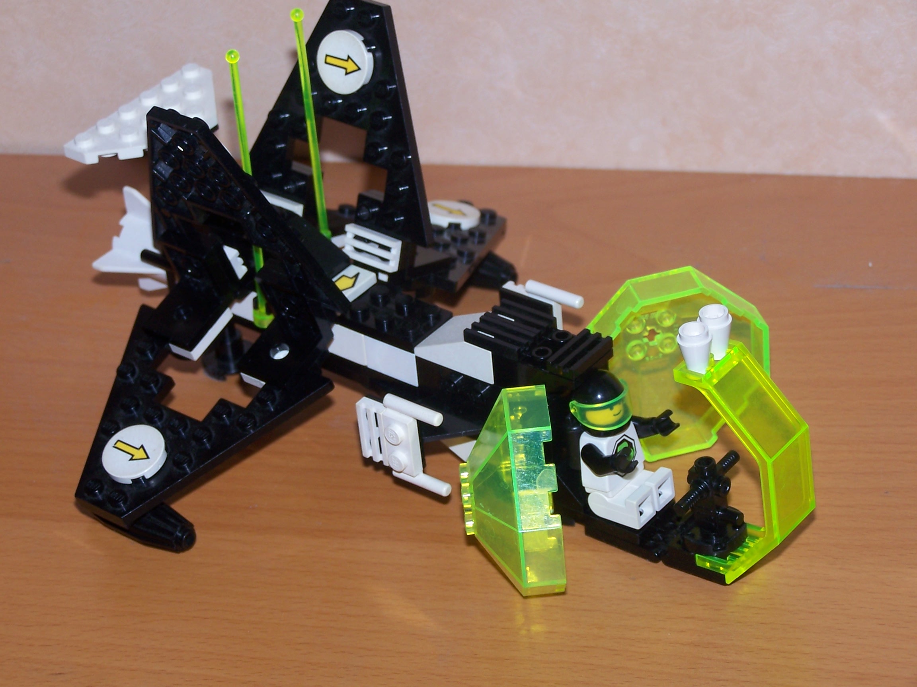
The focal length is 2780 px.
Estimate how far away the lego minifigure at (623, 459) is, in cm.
65.0
